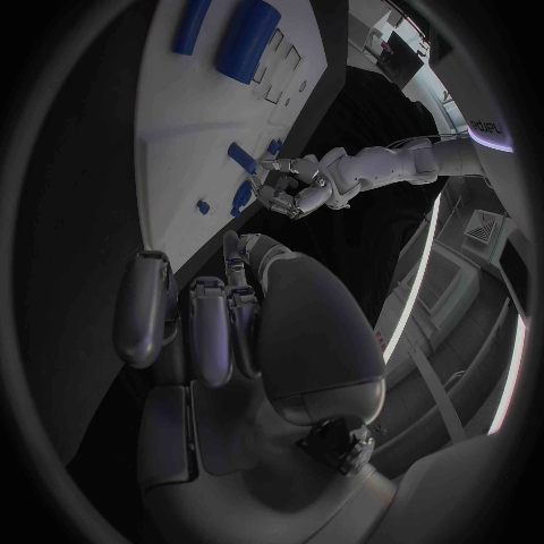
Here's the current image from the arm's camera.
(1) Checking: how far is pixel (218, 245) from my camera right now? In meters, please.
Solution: 0.45
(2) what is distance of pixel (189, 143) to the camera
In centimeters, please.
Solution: 11
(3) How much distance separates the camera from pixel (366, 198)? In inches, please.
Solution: 35
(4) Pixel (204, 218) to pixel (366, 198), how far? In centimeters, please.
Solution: 108
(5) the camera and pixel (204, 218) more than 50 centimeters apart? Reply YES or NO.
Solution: NO.
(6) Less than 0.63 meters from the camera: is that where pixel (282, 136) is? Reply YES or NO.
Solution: YES.
